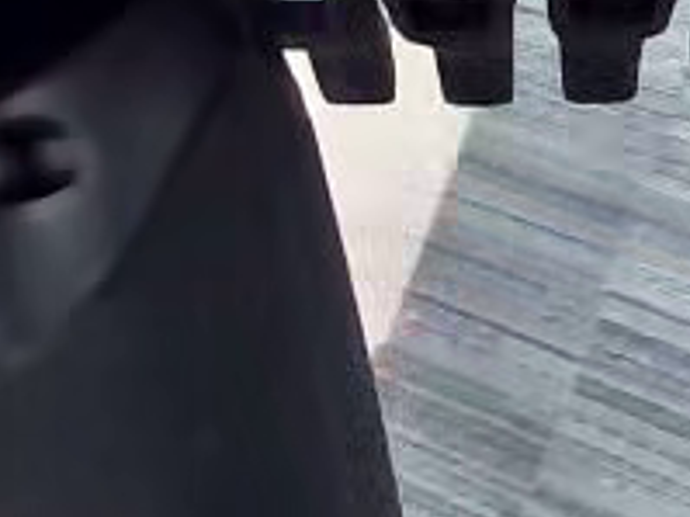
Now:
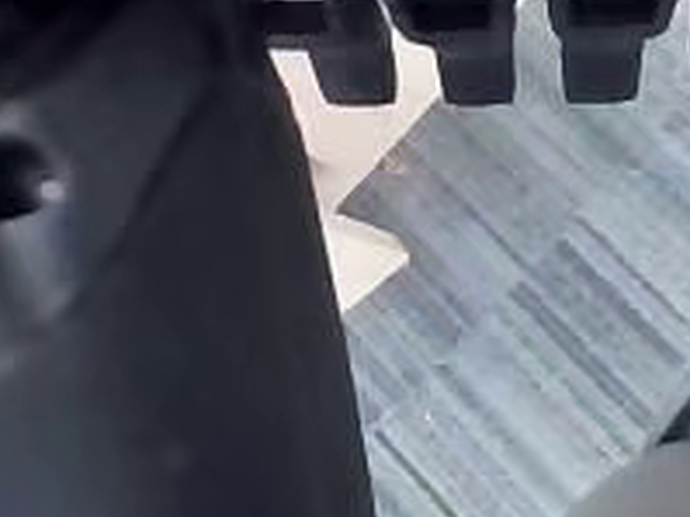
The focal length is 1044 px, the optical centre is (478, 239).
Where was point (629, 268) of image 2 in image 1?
[679, 320]
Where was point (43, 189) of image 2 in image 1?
moved
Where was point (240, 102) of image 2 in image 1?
on the gripper
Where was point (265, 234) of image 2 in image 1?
on the gripper
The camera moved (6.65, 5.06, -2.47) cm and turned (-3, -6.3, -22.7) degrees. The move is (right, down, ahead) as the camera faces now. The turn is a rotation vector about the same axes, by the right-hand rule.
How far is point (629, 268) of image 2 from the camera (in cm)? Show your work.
Same point in image 1: (679, 320)
Lens distortion: small
Without the rotation = (679, 320) rotated by (3, 6.3, 22.7) degrees = (759, 363)
Disparity in x = 759 − 629 = 130 px
Pixels from centre = 759 − 478 = 281 px
Depth = (focal length × move right − pixels from centre × move ahead) / disparity = (1044 × 6.65 − 281 × (-2.47)) / 130 = (6942.6 − (-694.07)) / 130 = 7636.67 / 130 = 58.7 cm
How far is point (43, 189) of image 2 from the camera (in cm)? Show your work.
Same point in image 1: it moved, so can't triangulate
Depth by eye ≈ 5.2 cm
